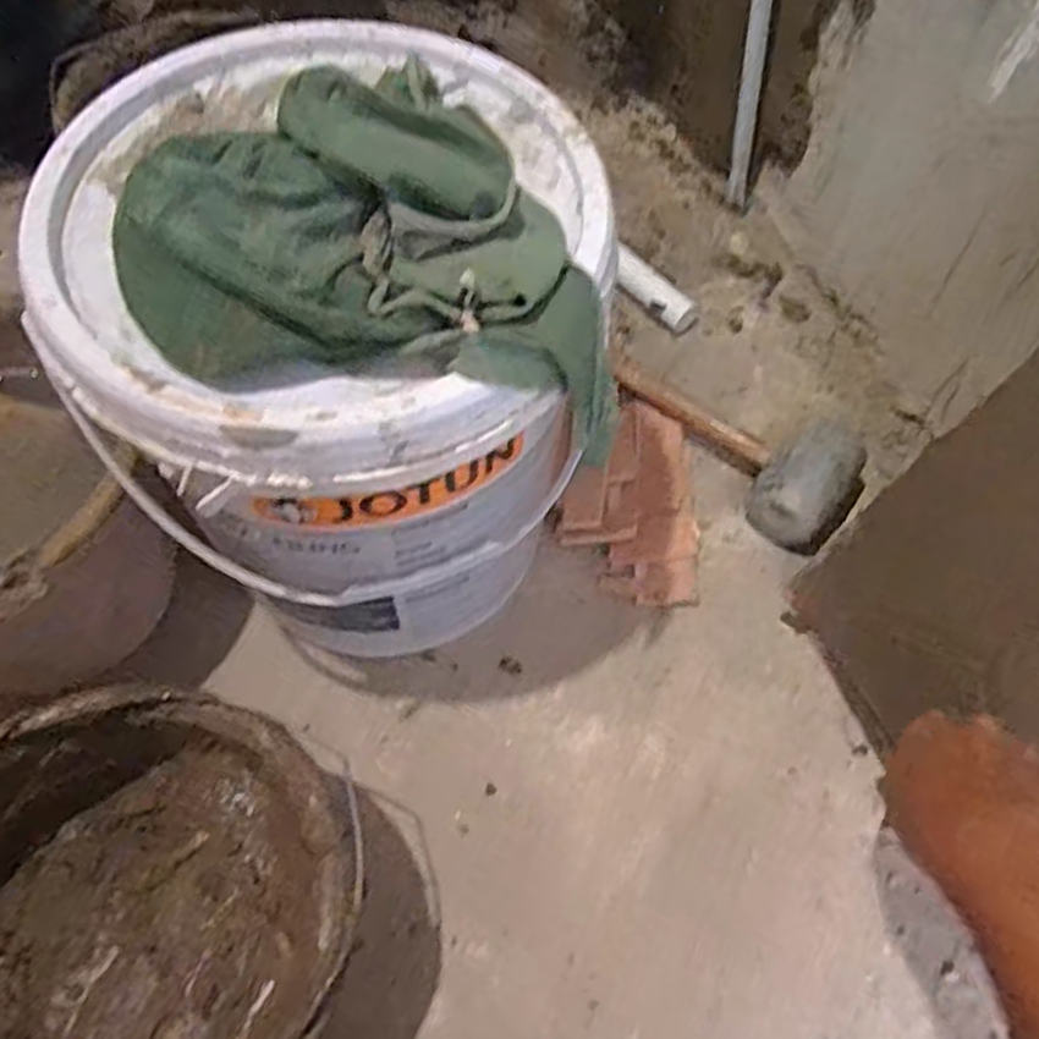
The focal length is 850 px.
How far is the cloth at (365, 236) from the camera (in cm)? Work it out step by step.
Opposite edges: (117, 279), (592, 279)
Actual size: about 23.3 cm
Apparent size = 592 - 117 = 475 px
Depth = focal length * actual size / apparent size = 850 * 23.3 / 475 = 41.7 cm
